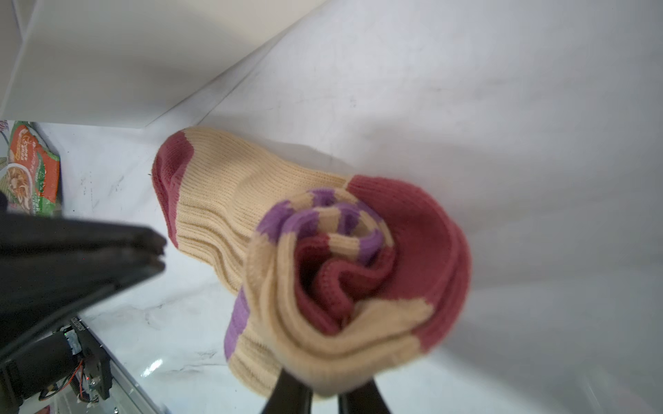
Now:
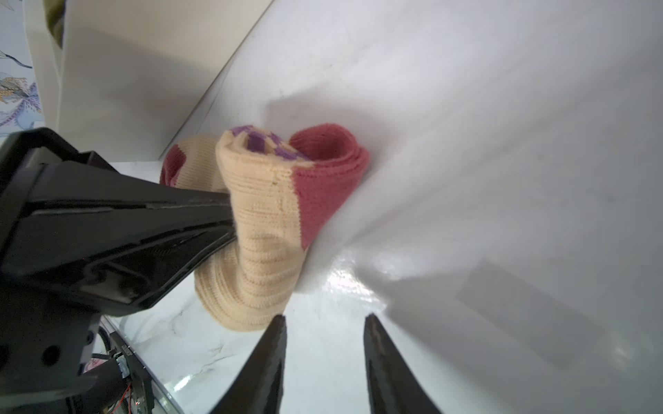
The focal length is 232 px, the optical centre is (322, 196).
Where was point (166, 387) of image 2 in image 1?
[131, 373]
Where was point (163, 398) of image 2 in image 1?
[127, 384]
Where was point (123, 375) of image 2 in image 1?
[74, 351]
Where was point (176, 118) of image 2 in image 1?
[185, 89]
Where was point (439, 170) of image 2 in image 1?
[561, 252]
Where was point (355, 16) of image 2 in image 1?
[493, 36]
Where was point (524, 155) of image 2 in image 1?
out of view
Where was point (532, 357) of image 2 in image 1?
out of view
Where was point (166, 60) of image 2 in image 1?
[199, 21]
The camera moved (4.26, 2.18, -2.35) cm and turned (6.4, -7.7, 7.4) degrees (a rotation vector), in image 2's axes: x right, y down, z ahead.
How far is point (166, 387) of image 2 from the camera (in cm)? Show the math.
Match in image 1: (131, 373)
Lens distortion: small, but non-square pixels can throw off triangulation
Estimated depth ≈ 31.0 cm
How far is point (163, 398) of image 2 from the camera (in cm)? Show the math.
Match in image 1: (127, 384)
Lens distortion: small, but non-square pixels can throw off triangulation
Estimated depth ≈ 32.4 cm
